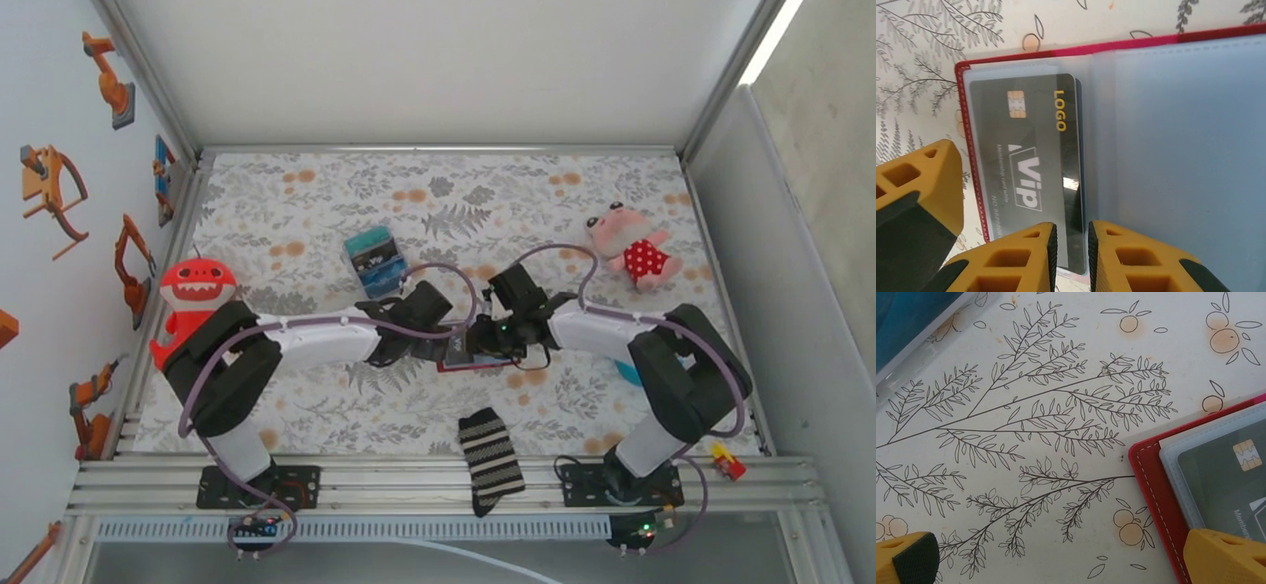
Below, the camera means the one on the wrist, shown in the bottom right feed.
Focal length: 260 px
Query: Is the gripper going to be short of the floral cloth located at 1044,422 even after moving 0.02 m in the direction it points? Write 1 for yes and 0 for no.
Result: 1
